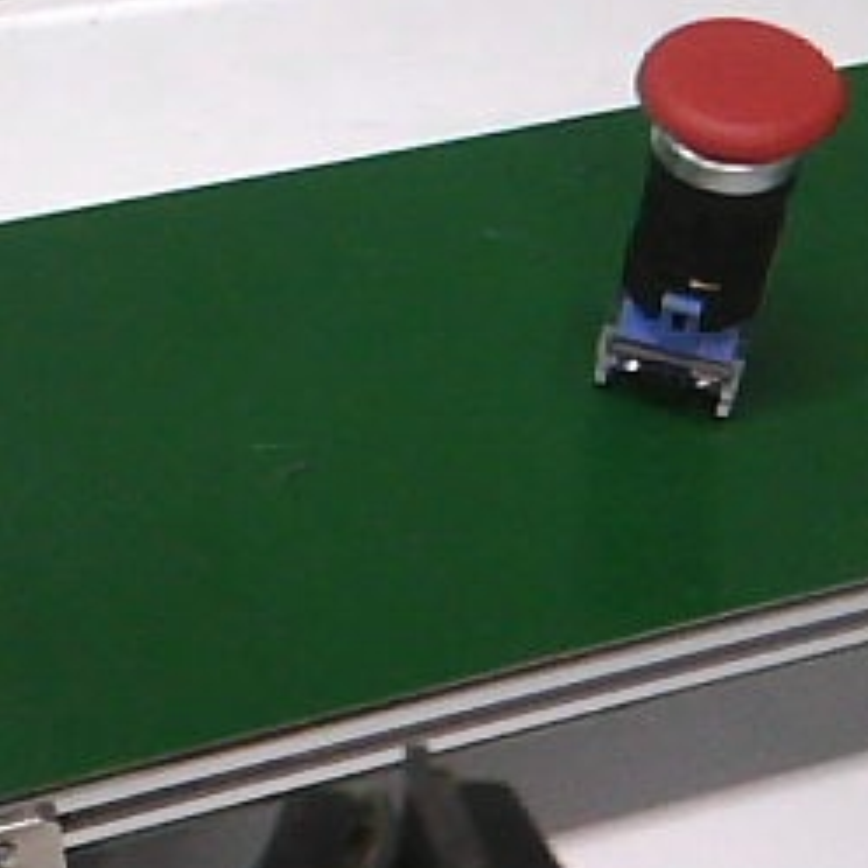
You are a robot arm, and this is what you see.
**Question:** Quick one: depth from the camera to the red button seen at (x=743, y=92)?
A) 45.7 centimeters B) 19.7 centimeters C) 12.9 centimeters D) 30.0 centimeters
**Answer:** D)

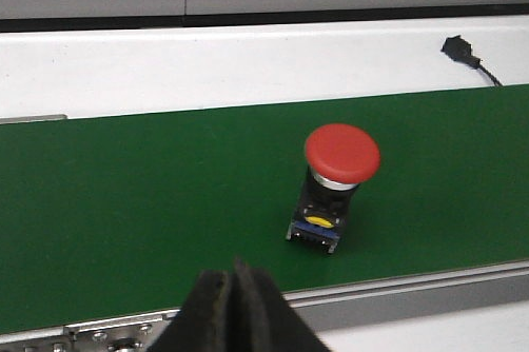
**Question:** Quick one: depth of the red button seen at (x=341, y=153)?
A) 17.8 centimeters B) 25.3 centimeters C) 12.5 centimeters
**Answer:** B)

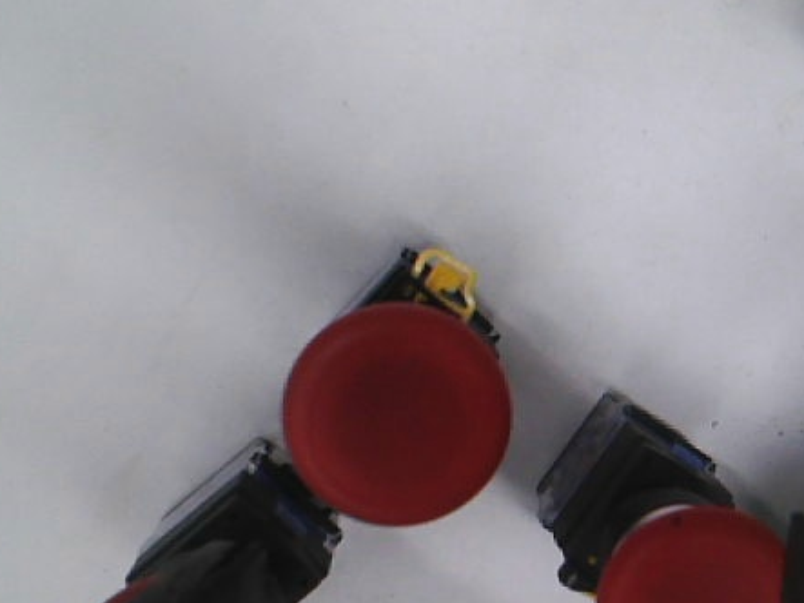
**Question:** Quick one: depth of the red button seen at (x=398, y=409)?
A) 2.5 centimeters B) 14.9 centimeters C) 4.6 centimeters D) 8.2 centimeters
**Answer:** B)

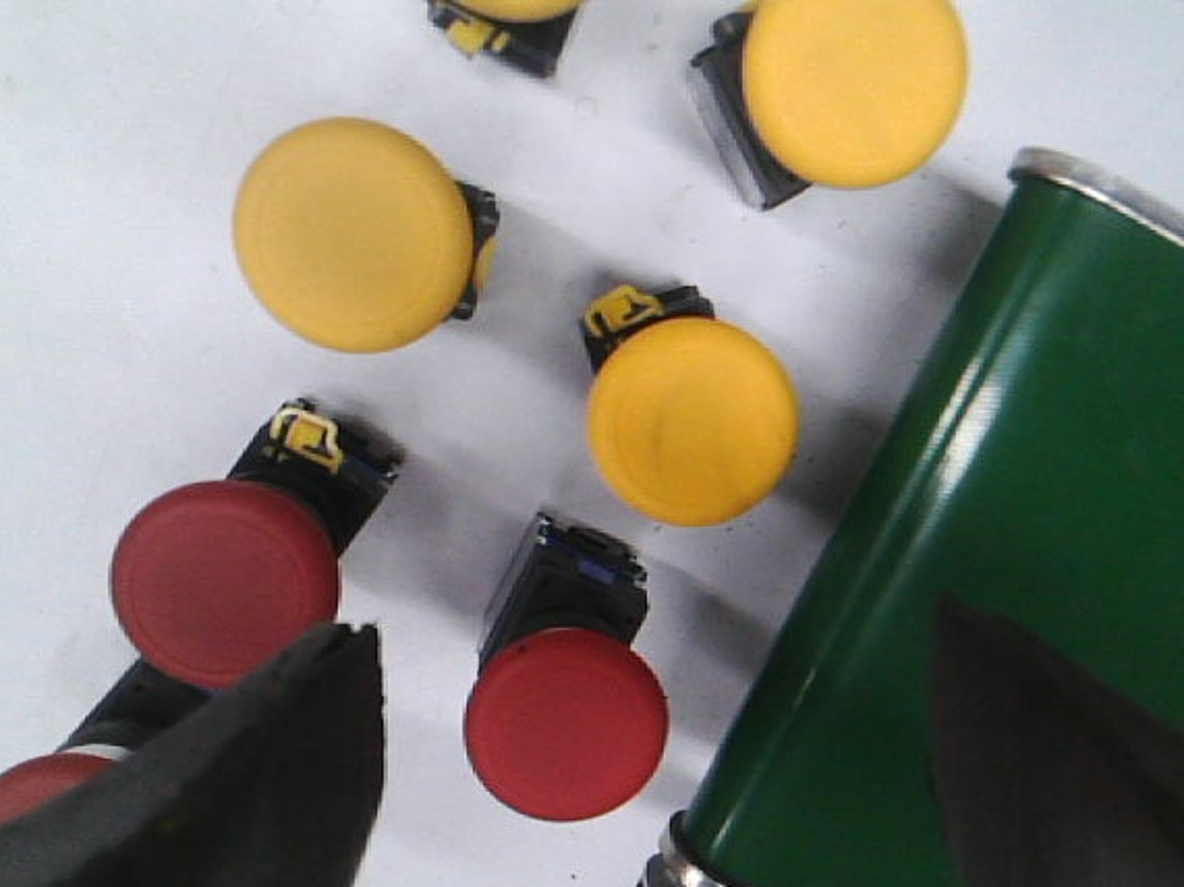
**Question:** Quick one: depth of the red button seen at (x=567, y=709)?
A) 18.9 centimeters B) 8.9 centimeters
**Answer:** A)

